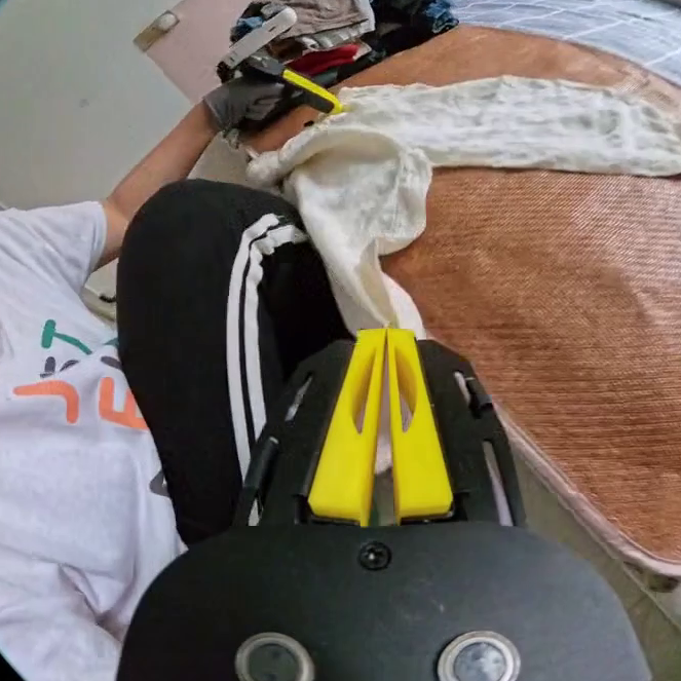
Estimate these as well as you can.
Q: In this picture, how far from the camera is the spot at 168,240 in inches?
A: Roughly 9.2 inches.
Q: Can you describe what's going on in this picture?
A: A person in a white printed T-shirt and black bottoms with white stripes is beside a reddish-brown woven surface, where yellow-tipped grippers are at a pale piece of fabric, with a pile of clothes behind.
Q: Which has the lower depth value, the spot at 480,266 or the spot at 269,242?
A: The spot at 480,266.
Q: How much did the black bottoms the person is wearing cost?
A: The photo can't show what they cost, so I can't tell.
Q: hey which is further back, the spot at 156,240 or the point seen at 477,135
A: The point seen at 477,135.
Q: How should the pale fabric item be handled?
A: Pinch it gently by its edges and lift it slowly so the soft fabric doesn't snag or bunch up.
Q: how far away is the point seen at 477,135 from the spot at 589,114
(in inches)
A: Roughly 7.6 inches.
